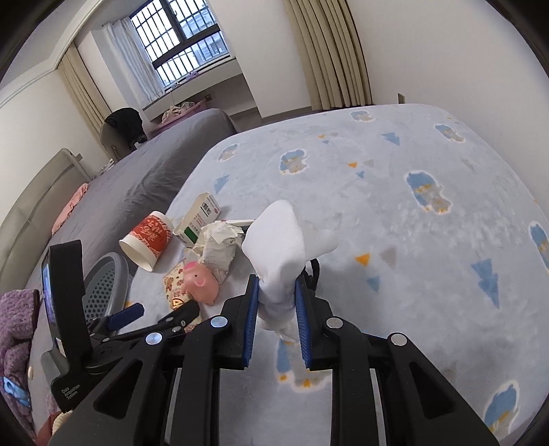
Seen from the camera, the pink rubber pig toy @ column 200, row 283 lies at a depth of 8 inches.
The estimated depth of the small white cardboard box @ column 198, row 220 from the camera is 12 inches.
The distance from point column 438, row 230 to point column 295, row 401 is 9 inches.
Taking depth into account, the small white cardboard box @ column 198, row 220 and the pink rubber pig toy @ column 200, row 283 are 5 inches apart.
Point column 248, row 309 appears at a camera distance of 3 inches.
